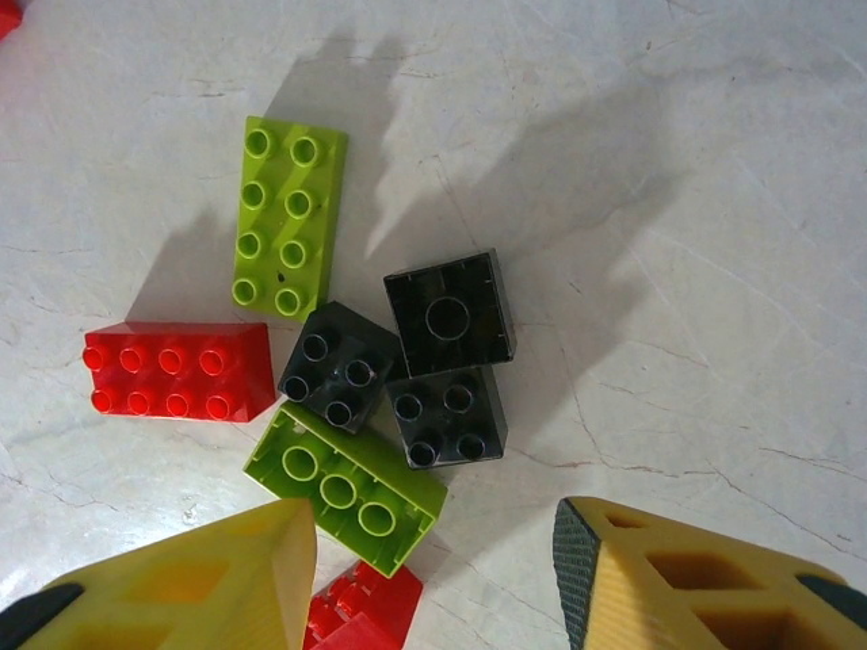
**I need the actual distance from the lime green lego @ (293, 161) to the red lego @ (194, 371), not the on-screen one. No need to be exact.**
8 cm

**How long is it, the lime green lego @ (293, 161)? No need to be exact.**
6 cm

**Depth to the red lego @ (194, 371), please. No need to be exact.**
18 cm

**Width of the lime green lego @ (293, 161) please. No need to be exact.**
3 cm

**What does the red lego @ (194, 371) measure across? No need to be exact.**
3 cm

